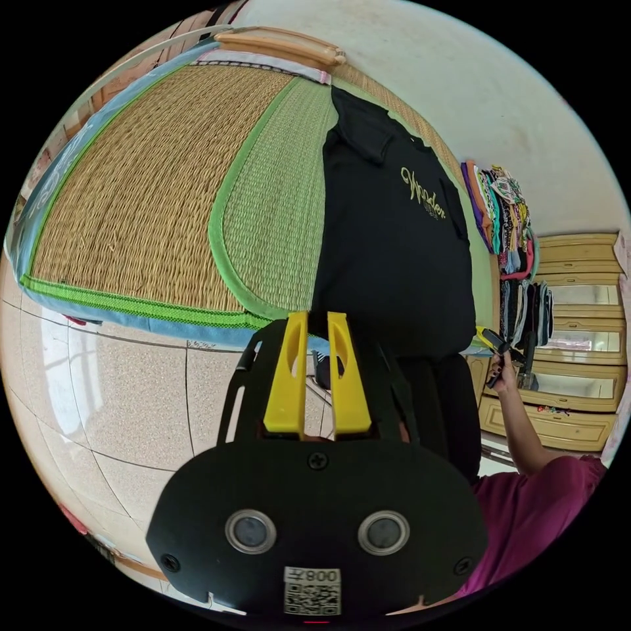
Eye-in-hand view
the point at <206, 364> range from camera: 854 mm
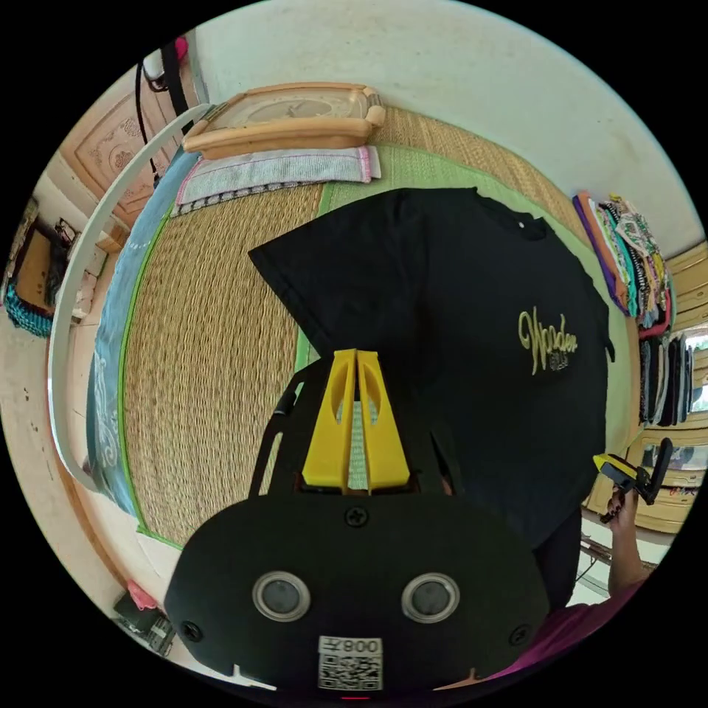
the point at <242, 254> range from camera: 298 mm
